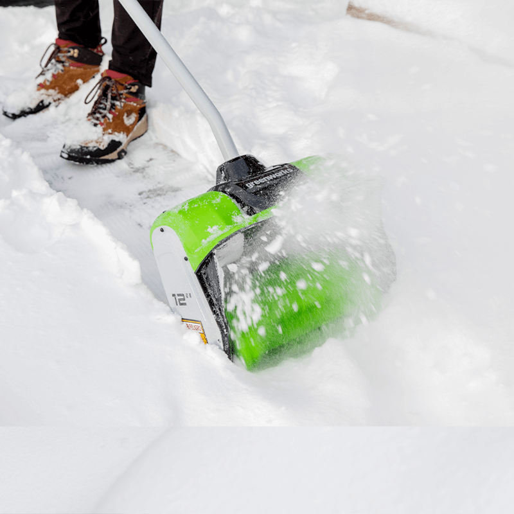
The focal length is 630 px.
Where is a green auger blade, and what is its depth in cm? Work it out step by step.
Pixel: (297, 306)
Endpoints: (230, 331), (372, 277)
Apparent size = sqrt((372 - 230)^2 + (331 - 277)^2) = 152 px
Real size ≈ 26.4 cm
Depth = focal length * real size / apparent size = 630 * 26.4 / 152 = 109.4 cm
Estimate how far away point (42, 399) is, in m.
0.994
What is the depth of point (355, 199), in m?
1.196
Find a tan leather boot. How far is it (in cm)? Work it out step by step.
Pixel: (110, 121)
Endpoints: (85, 163), (134, 79)
Apparent size = sqrt((134 - 85)^2 + (163 - 79)^2) = 97 px
Real size ≈ 24.1 cm
Depth = focal length * real size / apparent size = 630 * 24.1 / 97 = 156.5 cm
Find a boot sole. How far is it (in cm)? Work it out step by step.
Pixel: (115, 153)
Endpoints: (66, 160), (148, 129)
Apparent size = sqrt((148 - 66)^2 + (160 - 129)^2) = 88 px
Real size ≈ 21.5 cm
Depth = focal length * real size / apparent size = 630 * 21.5 / 88 = 153.9 cm
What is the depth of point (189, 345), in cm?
108.8
